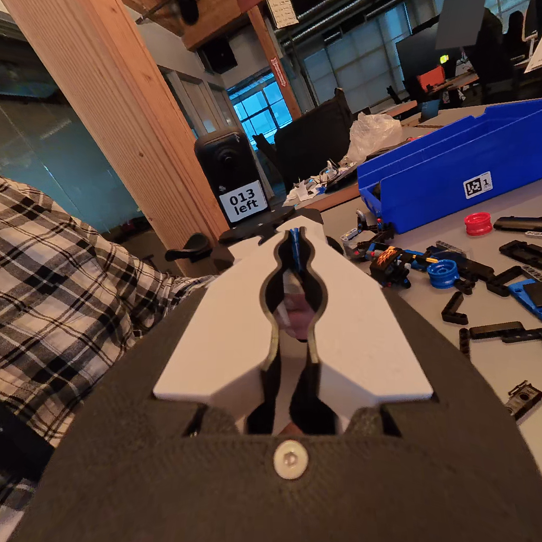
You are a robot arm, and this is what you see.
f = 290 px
which is deeper pixel (493,71) or pixel (539,210)
Answer:
Pixel (493,71)
Check whether the distance from the camera to pixel (93,291) is below 0.6m. Answer yes or no.
Answer:
Yes
Assess if pixel (63,304) is at a larger distance from the camera than pixel (160,149). Answer yes or no.
Answer:
No
Ranking pixel (75,277) and pixel (275,2) by distance from the camera, which comes out farther?
Answer:
Pixel (275,2)
